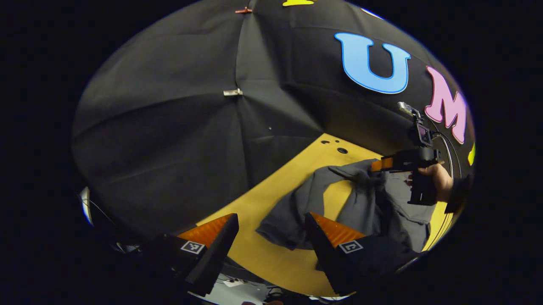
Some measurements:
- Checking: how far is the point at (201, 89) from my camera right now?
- From the lens, the point at (201, 89) is about 17.3 in away.
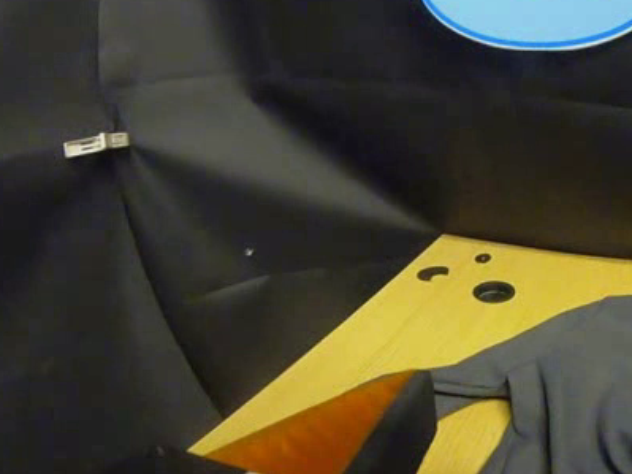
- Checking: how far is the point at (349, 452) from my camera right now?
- From the lens, the point at (349, 452) is about 4.7 in away.
